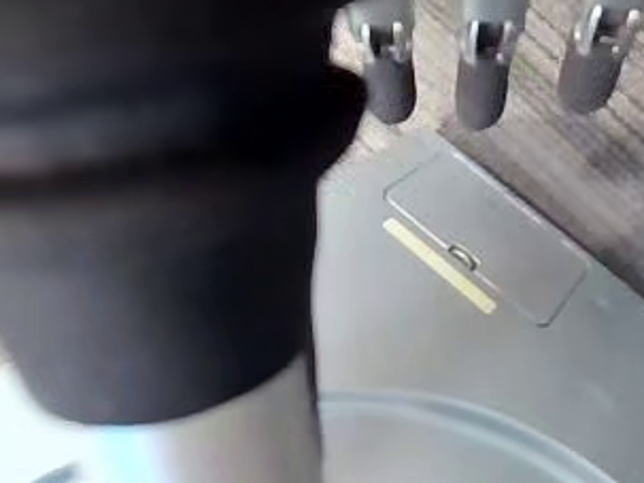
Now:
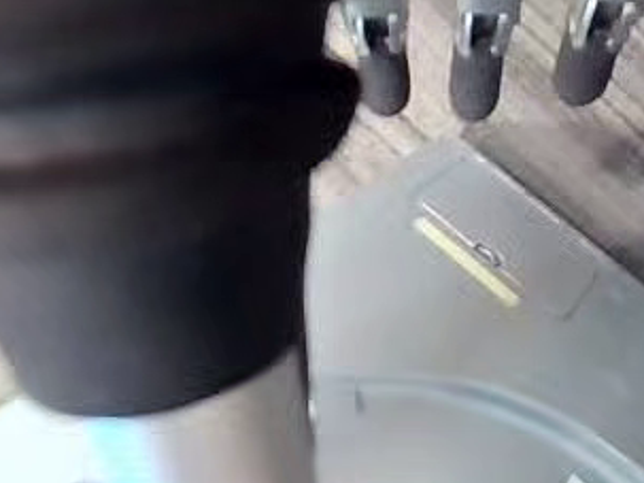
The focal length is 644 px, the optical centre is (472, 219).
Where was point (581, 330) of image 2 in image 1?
[564, 338]
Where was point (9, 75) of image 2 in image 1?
on the gripper
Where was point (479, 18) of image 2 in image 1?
on the gripper
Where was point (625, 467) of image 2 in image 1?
out of view
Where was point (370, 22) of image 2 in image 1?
on the gripper
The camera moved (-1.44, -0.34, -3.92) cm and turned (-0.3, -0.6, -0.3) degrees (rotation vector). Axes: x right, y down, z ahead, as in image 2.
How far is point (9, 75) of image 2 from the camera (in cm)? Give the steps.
Match in image 1: it moves with the camera, so can't triangulate
Estimated depth ≈ 4.3 cm
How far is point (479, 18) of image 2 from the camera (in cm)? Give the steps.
Match in image 1: it moves with the camera, so can't triangulate
Estimated depth ≈ 15.3 cm
